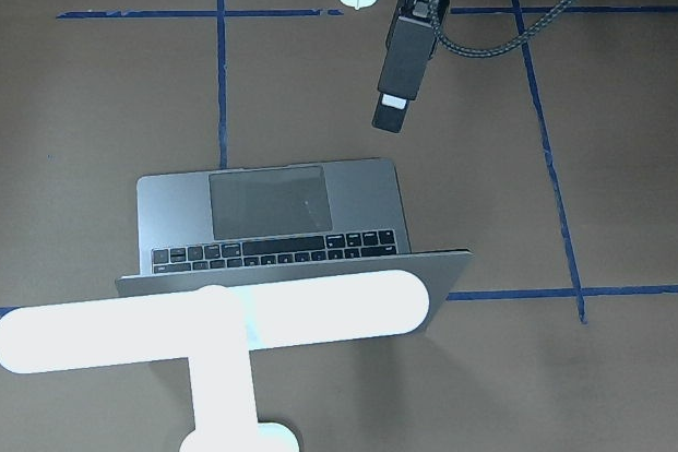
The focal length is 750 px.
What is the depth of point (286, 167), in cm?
90.2
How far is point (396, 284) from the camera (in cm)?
48.5
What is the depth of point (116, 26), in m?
0.980
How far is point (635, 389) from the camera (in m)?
0.815
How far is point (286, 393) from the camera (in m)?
0.797
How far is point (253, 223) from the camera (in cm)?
86.6
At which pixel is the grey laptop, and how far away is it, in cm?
(203, 229), 86.0 cm
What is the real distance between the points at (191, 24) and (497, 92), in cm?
40.6
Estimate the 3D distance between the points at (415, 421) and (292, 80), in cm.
44.3
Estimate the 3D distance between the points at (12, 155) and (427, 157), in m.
0.499
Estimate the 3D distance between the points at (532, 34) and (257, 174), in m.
0.430
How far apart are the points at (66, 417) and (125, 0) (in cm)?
54.4
